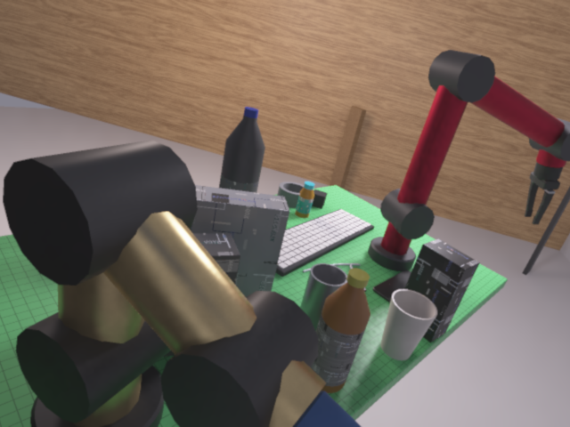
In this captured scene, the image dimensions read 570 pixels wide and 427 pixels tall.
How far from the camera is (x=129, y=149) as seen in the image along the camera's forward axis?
36.4cm

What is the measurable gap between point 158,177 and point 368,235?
843 mm

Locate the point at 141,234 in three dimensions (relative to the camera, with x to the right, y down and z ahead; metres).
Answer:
(-0.121, 0.018, 0.335)

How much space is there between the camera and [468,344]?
218.4cm

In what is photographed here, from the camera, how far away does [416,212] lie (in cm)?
88.9

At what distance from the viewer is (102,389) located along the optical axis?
0.386 m

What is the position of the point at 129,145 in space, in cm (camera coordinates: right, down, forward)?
(-14.5, -6.4, 37.3)

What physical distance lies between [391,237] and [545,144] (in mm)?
478

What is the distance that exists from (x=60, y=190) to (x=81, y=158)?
0.117 feet

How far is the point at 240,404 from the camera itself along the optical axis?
314 millimetres

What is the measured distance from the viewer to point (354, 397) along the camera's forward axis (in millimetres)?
583

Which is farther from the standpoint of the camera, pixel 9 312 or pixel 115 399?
pixel 9 312

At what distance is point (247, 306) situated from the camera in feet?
1.218

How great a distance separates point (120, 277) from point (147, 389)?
0.766 ft

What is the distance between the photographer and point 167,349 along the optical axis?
46.8 centimetres

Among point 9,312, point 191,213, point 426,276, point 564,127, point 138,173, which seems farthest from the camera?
point 564,127

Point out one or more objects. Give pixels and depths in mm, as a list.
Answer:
- keyboard (318, 238): 999 mm
- box (442, 281): 694 mm
- cup (404, 325): 632 mm
- bottle (305, 200): 1103 mm

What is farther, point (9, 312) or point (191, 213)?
point (9, 312)
